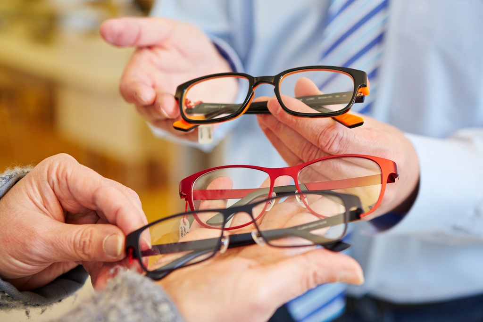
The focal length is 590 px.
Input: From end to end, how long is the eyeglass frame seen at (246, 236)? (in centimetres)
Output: 13.5
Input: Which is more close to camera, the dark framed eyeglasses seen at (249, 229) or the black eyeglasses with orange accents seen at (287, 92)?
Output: dark framed eyeglasses
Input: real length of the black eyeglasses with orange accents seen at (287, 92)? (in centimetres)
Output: 13.4
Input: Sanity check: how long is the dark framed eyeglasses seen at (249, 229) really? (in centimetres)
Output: 13.3
